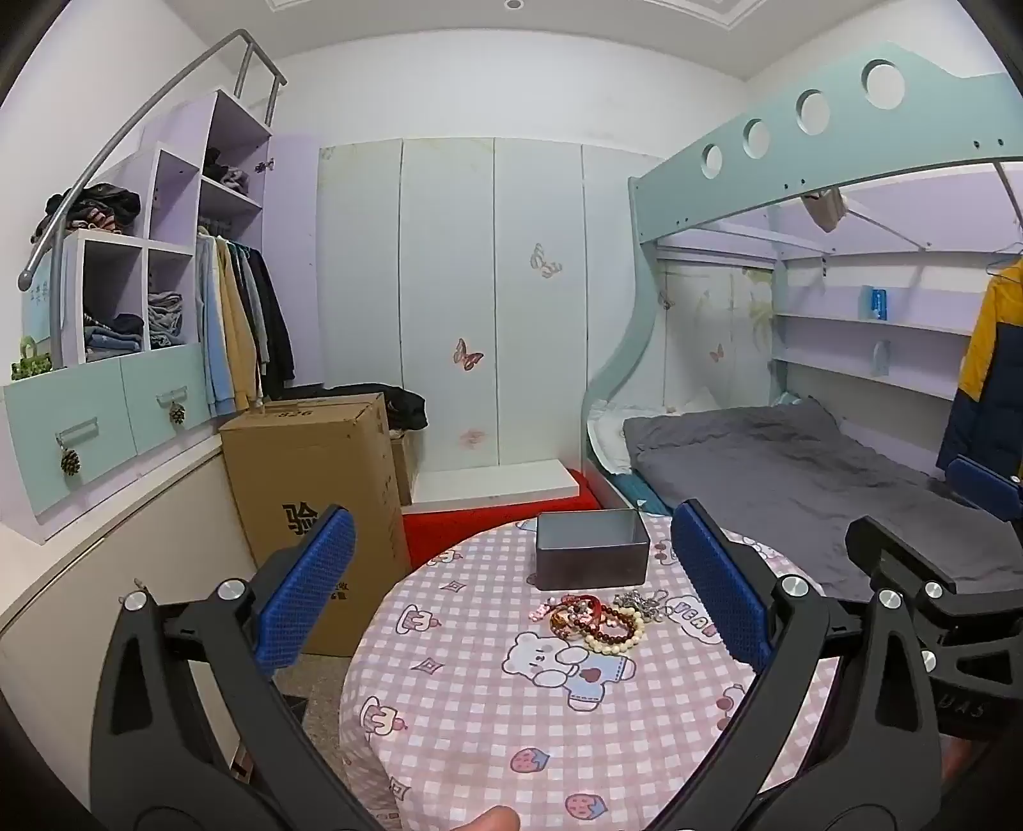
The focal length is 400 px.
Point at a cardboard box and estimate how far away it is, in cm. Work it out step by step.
Pixel: (403, 440)
Edges: (405, 431), (405, 505)
Size in the image = 505 - 431 = 74 px
Actual size ~ 27.1 cm
Distance = focal length * actual size / size in the image = 400 * 27.1 / 74 = 146.5 cm
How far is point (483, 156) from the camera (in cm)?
147.0
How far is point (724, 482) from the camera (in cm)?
111.1
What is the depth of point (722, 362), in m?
1.80
